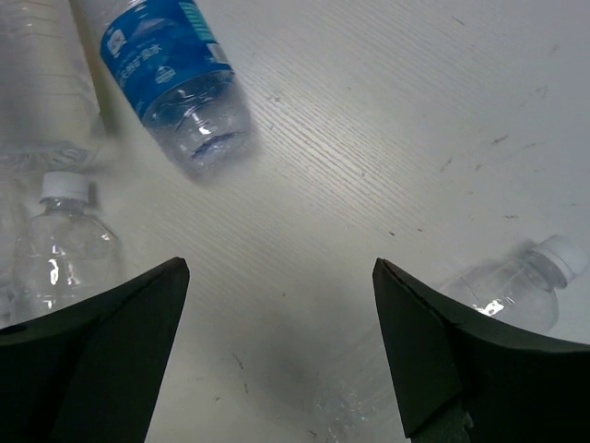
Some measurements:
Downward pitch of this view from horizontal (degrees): 87 deg
